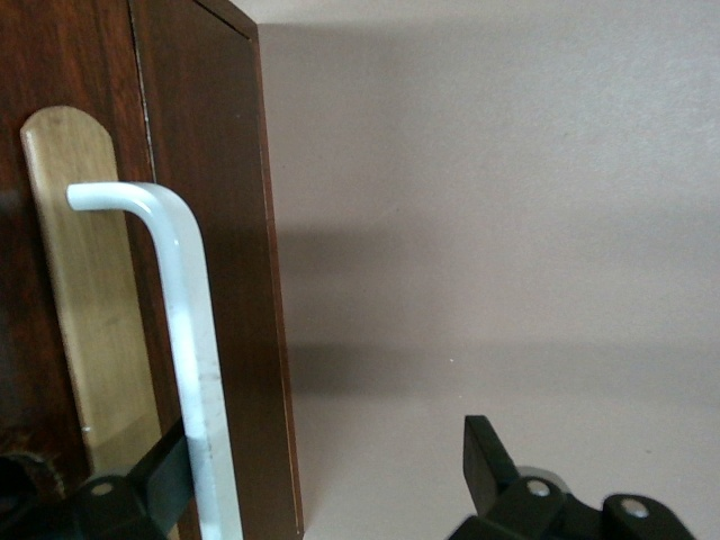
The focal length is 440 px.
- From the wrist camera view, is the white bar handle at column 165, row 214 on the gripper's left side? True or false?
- true
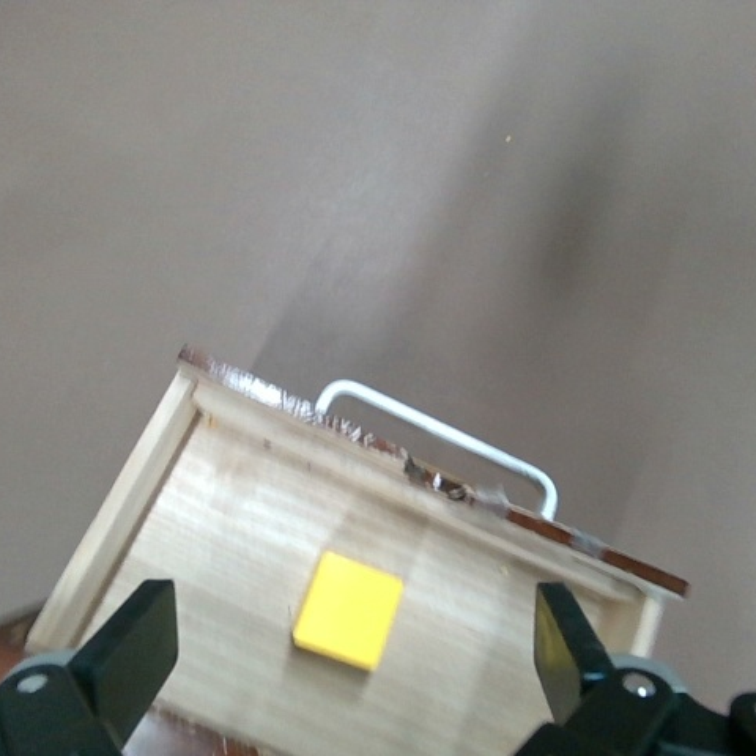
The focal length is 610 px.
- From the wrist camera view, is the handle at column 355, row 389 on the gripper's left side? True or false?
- true
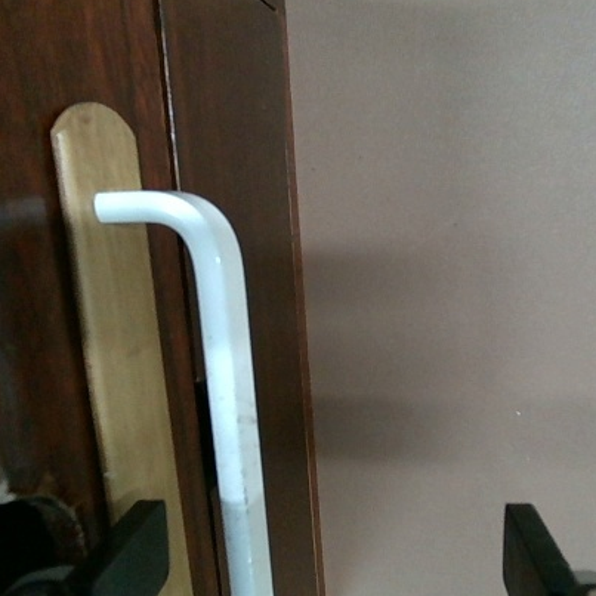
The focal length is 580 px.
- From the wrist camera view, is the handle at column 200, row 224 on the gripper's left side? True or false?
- true
